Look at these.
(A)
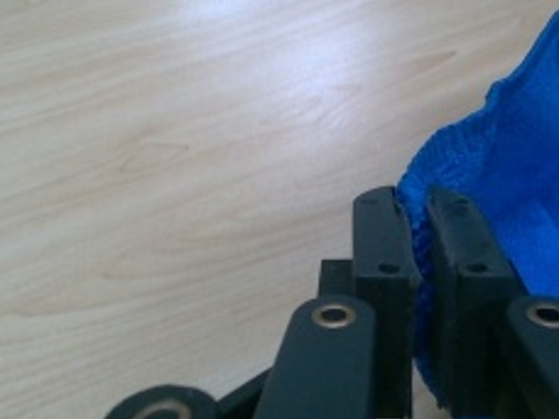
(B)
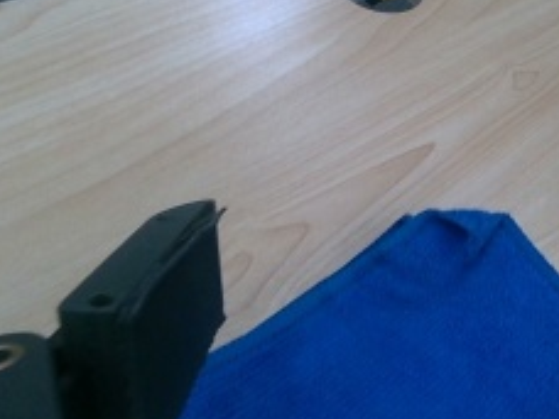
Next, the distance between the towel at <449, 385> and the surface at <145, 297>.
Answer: approx. 5.1 inches
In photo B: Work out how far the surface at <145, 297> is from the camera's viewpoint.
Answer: approx. 2.9 inches
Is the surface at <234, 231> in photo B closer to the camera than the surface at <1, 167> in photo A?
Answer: yes
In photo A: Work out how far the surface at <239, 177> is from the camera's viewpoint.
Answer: approx. 9.6 inches
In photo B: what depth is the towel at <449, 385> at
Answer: approx. 6.7 inches
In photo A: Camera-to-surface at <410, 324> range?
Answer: approx. 3.1 inches
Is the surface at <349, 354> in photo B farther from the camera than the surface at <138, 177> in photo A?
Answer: no
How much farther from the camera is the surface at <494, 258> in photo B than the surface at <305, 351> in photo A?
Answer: 5.1 inches
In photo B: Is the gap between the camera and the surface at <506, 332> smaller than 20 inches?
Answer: yes
